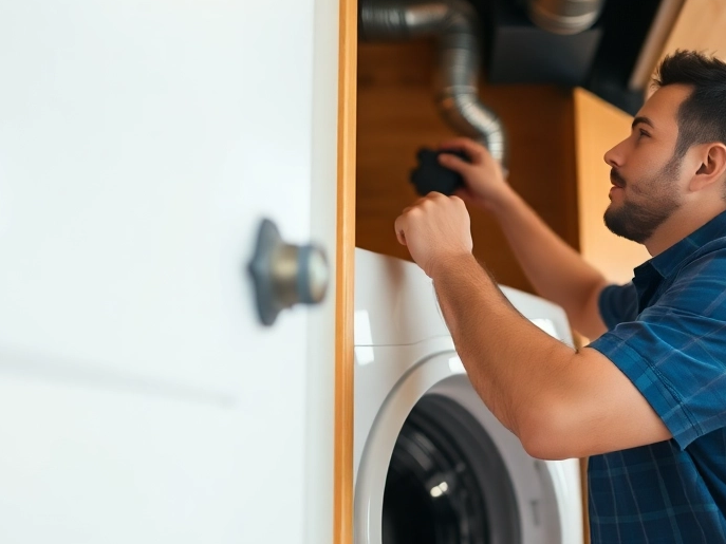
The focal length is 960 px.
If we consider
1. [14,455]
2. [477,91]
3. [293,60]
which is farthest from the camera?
[477,91]

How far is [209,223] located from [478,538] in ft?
3.57

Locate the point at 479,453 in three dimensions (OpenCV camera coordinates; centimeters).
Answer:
(18, 29, 150)

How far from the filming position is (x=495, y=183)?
1.79m

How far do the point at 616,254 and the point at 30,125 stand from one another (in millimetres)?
2102

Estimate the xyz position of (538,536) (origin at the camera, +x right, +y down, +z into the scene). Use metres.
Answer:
(0.28, 0.42, 1.48)

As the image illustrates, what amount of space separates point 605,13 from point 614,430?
5.77ft

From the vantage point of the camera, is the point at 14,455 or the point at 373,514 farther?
the point at 373,514

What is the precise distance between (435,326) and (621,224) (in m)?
0.37

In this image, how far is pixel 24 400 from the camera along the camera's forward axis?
1.14ft

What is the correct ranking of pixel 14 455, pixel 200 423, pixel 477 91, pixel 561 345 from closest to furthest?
1. pixel 14 455
2. pixel 200 423
3. pixel 561 345
4. pixel 477 91

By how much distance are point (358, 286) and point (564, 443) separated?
1.03ft

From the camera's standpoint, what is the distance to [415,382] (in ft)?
3.98

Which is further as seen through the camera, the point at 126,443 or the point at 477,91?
the point at 477,91

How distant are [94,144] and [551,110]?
7.59 feet

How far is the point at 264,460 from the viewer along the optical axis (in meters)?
0.65

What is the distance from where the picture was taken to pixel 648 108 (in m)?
1.47

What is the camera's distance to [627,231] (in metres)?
1.46

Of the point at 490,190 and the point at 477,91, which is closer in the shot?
the point at 490,190

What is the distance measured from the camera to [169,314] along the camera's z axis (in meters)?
0.47

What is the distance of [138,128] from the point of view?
45cm

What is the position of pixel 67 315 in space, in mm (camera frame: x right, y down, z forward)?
(-110, 16, 377)

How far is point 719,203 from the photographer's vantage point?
1378mm
